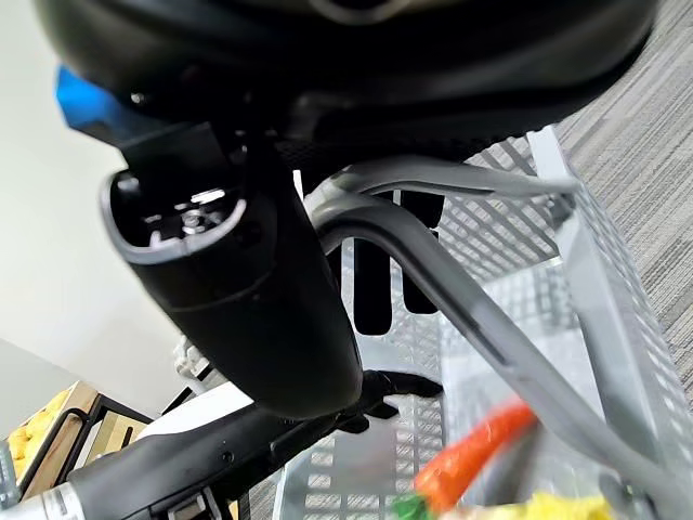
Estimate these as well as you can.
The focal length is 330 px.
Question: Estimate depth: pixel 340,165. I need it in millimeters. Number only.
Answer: 78

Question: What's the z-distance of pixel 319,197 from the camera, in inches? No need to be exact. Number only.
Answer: 3

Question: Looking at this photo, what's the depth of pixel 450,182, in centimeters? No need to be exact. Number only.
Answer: 9

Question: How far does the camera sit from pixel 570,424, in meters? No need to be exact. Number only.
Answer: 0.11

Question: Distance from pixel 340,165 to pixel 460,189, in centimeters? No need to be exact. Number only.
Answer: 4

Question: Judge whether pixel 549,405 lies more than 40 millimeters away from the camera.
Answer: yes

